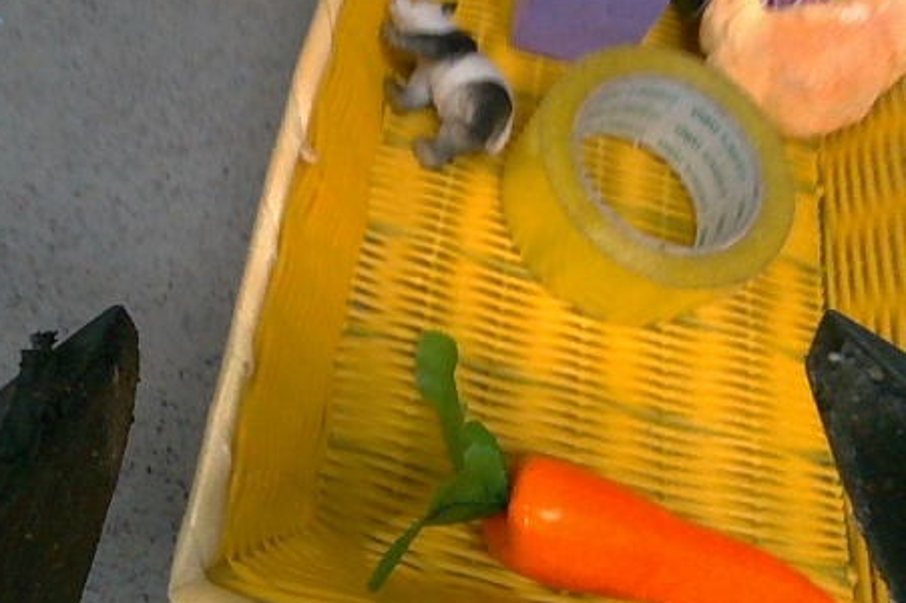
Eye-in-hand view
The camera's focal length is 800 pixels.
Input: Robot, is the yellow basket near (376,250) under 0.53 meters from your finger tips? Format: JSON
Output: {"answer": true}
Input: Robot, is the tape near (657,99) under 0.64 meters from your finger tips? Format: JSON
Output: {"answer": true}
